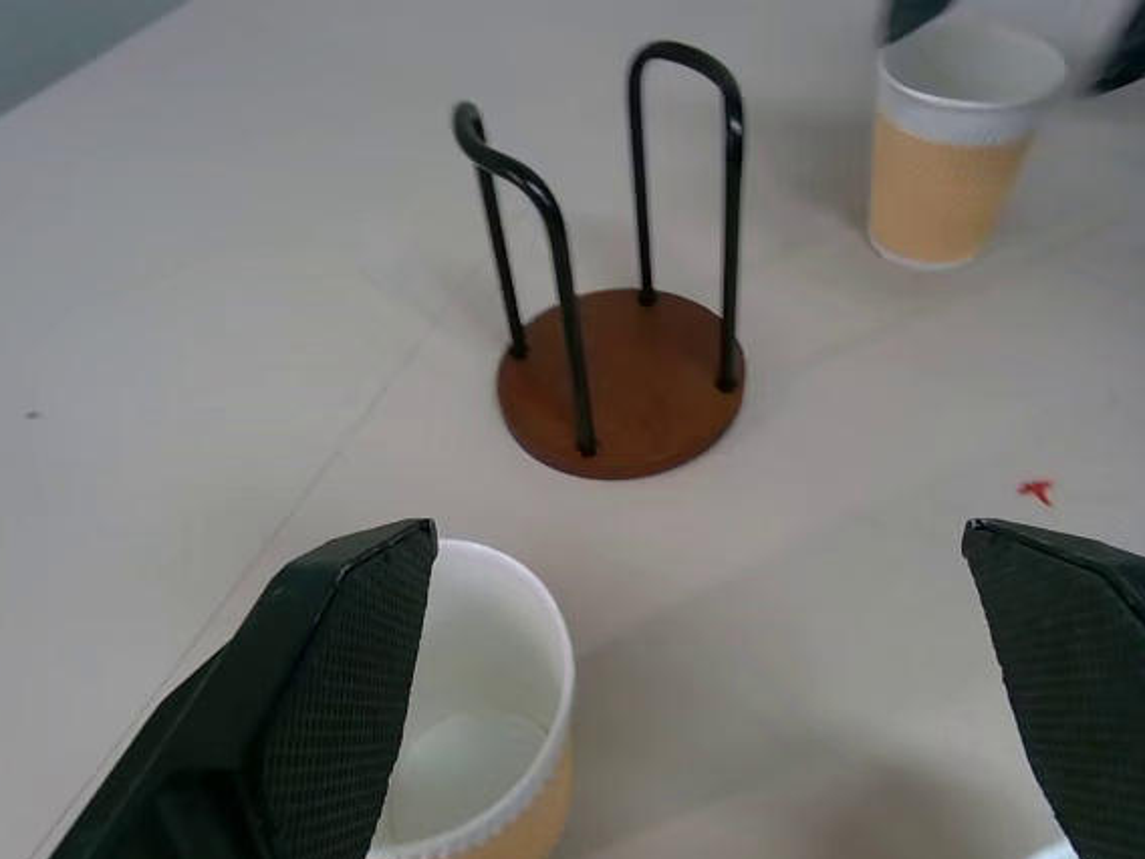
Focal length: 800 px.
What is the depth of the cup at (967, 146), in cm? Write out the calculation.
Actual span ≈ 6.0 cm
Edge pixels: (873, 140), (1026, 151)
Span in the image = √((1026 - 873)² + (151 - 140)²) = 153 px
Distance = focal length × actual span / span in the image = 800 × 6.0 / 153 = 31.4 cm
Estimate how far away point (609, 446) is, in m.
0.31
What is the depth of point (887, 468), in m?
0.30
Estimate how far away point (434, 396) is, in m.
0.35
